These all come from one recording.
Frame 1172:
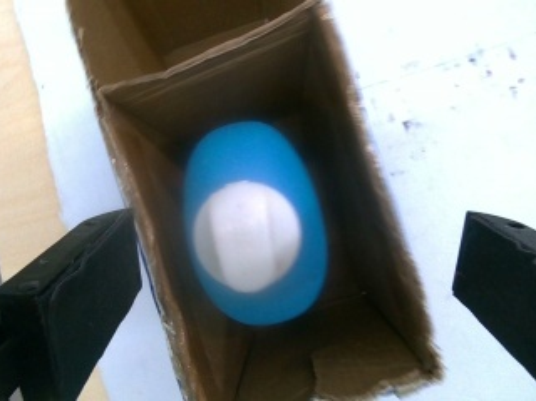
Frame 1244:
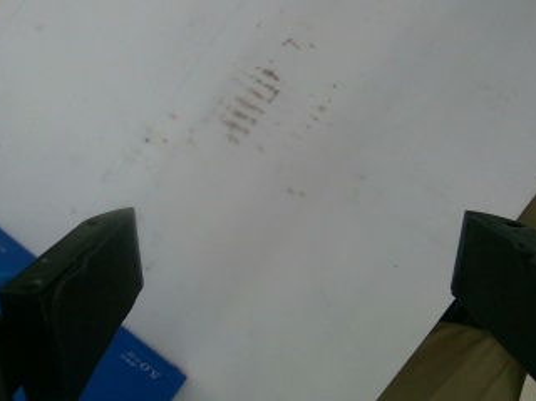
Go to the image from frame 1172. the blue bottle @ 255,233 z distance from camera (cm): 11.1
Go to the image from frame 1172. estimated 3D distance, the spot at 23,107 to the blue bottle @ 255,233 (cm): 33.9
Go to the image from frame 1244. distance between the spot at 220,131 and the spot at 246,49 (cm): 7.8
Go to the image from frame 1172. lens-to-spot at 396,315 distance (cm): 16.8
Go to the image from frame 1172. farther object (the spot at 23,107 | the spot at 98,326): spot at 23,107
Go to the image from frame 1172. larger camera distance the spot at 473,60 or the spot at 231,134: spot at 473,60
